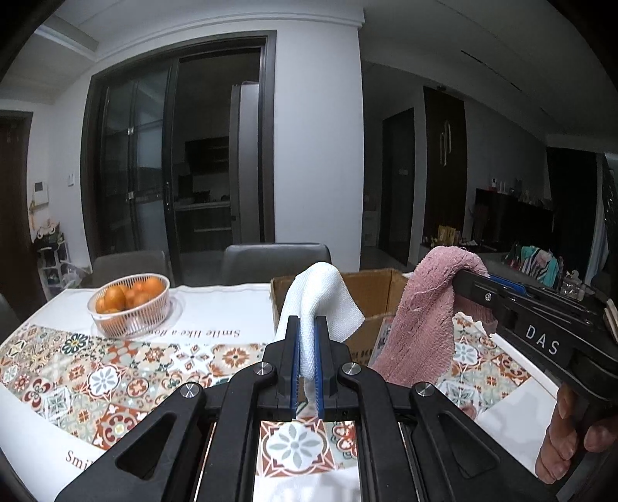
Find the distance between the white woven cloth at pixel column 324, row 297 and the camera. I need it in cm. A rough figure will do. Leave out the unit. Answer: 14
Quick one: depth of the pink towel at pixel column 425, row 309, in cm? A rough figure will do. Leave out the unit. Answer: 16
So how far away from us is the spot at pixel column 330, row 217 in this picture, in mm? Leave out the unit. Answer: 1523
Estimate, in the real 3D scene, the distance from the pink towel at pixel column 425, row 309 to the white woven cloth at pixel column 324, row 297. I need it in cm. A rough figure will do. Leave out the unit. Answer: 8
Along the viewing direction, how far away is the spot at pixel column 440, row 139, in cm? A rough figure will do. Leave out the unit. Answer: 212
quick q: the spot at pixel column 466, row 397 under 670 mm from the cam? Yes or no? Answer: Yes.
